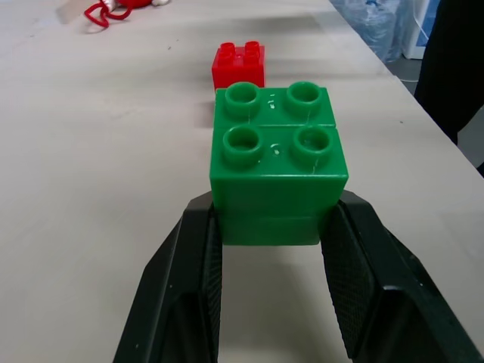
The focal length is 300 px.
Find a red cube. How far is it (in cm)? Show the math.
Location: (238, 65)
Edges: (211, 67), (263, 64)
Span in the image = sqrt((263 - 211)**2 + (67 - 64)**2) = 52 px
Physical span ~ 3.2 cm
Depth = focal length * physical span / span in the image = 300 * 3.2 / 52 = 18.5 cm
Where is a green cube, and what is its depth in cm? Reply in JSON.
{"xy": [275, 162], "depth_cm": 7.4}
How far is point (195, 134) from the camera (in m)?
0.189
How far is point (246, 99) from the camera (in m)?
0.088
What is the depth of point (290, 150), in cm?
7.6
